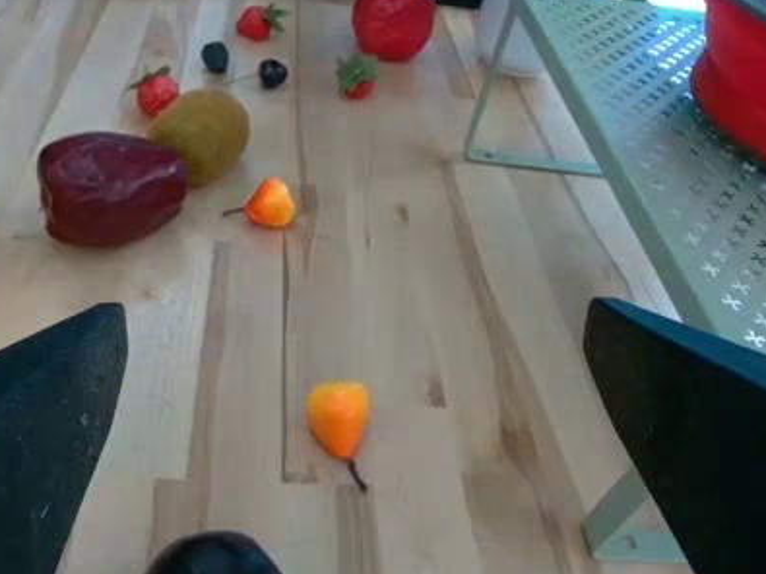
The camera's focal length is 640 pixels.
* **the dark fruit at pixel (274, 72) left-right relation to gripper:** left
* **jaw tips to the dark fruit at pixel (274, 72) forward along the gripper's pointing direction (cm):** 44.5
